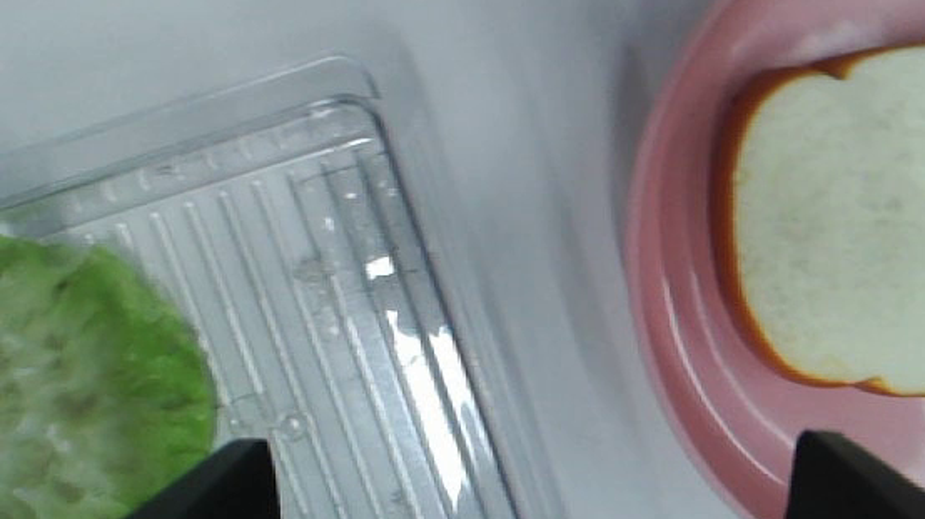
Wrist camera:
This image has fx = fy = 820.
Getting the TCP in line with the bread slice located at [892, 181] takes 10.5 centimetres right and 1.4 centimetres up.
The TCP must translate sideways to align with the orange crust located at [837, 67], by 9.0 centimetres right.
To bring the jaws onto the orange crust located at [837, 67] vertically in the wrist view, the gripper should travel 4.4 centimetres up.
